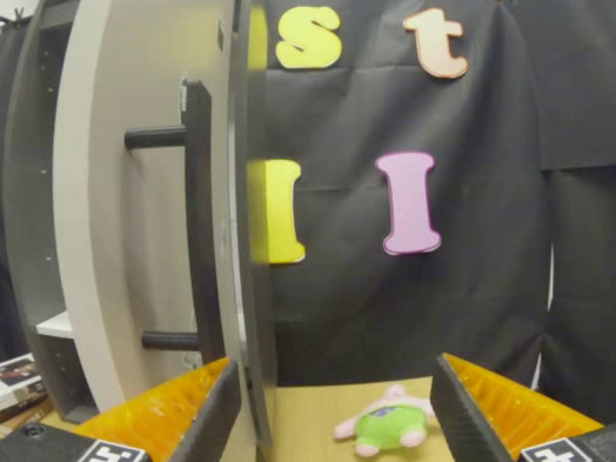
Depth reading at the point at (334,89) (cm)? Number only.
95.9
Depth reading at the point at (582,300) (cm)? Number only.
78.7
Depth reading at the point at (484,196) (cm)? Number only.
90.6
